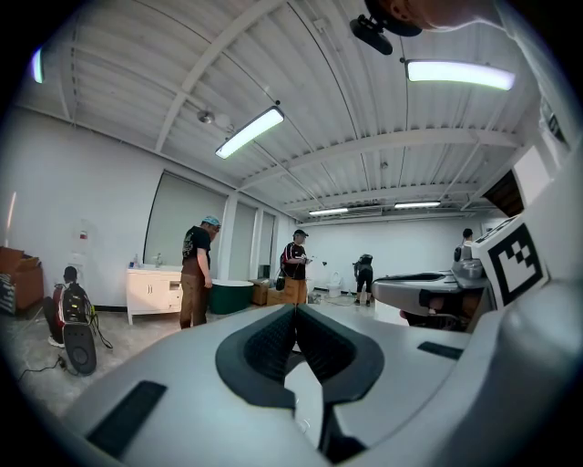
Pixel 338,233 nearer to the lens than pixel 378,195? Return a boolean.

false

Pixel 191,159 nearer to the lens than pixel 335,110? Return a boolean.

false

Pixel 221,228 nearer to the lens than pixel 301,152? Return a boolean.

false

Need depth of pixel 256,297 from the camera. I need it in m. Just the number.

2.86

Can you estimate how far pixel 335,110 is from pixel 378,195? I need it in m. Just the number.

2.30

